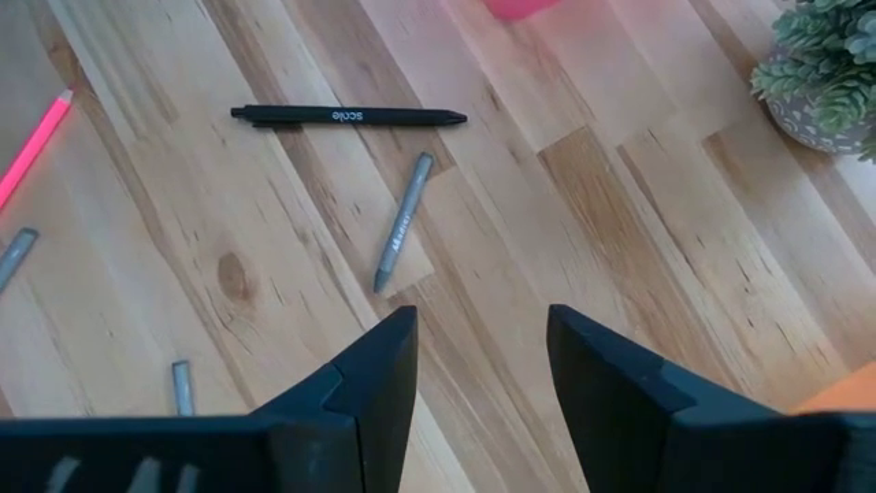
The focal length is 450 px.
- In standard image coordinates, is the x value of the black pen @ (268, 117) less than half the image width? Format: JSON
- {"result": "yes"}
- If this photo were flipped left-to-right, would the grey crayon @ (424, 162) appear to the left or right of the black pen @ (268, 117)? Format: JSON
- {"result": "left"}
